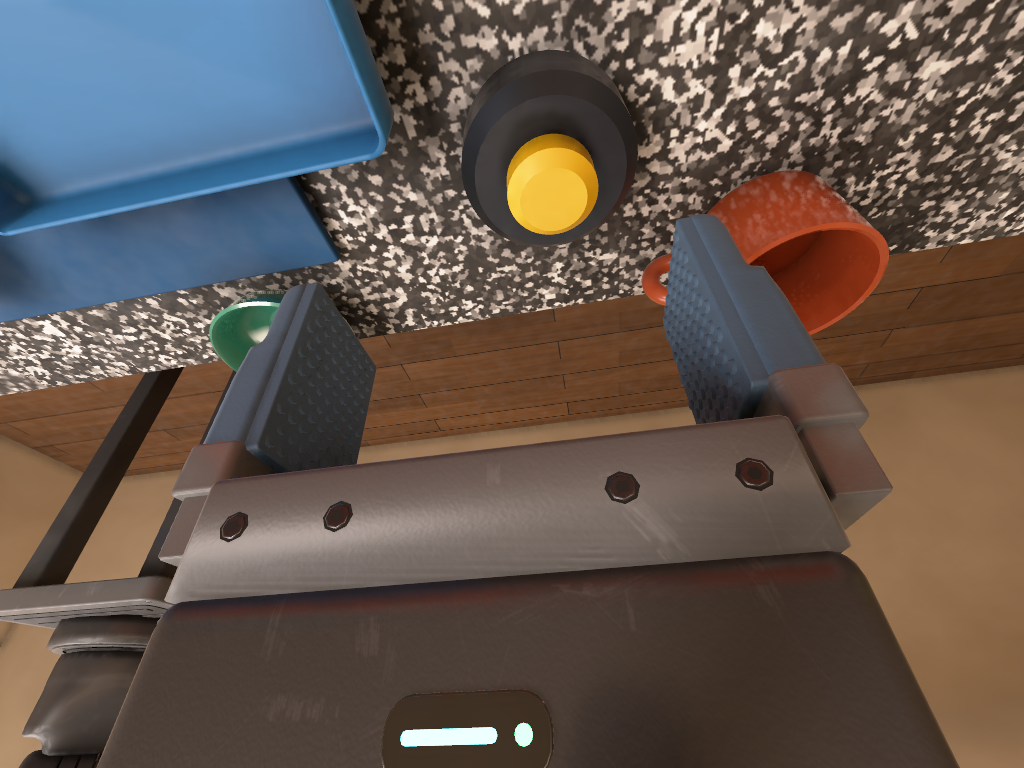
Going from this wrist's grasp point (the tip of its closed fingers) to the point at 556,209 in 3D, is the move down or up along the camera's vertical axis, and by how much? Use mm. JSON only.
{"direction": "up", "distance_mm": 61}

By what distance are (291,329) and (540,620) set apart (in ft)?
0.300

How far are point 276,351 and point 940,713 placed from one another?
69.37 inches

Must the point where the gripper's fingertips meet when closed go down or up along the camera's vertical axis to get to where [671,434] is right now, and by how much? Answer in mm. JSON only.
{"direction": "down", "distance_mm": 31}

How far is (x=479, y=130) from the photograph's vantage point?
206 millimetres

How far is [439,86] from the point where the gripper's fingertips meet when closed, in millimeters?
156

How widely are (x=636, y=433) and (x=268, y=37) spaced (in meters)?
0.235

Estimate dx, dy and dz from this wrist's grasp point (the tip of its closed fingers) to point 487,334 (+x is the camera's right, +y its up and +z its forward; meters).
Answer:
(-0.077, 0.137, 1.296)

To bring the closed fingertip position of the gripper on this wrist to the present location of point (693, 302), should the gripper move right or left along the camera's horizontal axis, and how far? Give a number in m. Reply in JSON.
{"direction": "right", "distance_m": 0.045}

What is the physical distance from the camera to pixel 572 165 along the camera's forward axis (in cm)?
19.8

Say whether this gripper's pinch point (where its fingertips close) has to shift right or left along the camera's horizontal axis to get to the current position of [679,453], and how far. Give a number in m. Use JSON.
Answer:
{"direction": "right", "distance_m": 0.027}

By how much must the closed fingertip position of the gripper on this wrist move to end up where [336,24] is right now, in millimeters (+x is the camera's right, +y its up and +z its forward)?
(-63, 111, 35)

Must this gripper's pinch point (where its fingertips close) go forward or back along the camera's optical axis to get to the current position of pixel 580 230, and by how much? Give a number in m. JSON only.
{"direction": "forward", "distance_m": 0.116}

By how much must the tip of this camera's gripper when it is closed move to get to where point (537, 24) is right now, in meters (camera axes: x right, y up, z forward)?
(0.014, 0.140, 0.070)

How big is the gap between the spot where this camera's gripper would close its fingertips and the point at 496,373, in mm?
1457

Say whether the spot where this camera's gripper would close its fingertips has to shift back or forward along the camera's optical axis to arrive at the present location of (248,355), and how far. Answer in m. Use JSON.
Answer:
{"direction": "back", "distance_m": 0.023}

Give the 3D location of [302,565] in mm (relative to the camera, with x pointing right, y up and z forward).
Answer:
(-31, -26, 64)

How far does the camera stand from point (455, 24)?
0.651 ft

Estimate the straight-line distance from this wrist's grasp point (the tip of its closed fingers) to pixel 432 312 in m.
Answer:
0.217

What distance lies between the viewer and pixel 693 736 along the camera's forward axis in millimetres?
45
